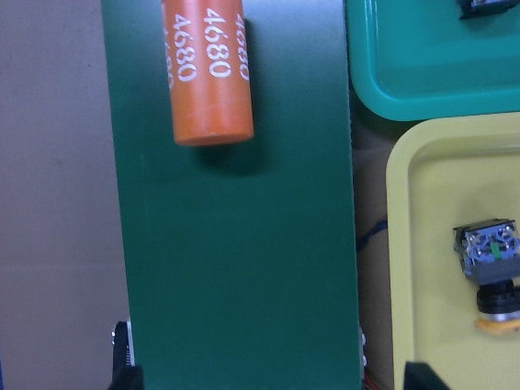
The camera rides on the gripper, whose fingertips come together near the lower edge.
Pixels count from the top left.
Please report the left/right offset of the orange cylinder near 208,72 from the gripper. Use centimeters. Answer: My estimate is 2.9 centimeters left.
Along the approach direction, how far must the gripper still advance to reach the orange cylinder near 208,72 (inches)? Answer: Something like 2.8 inches.
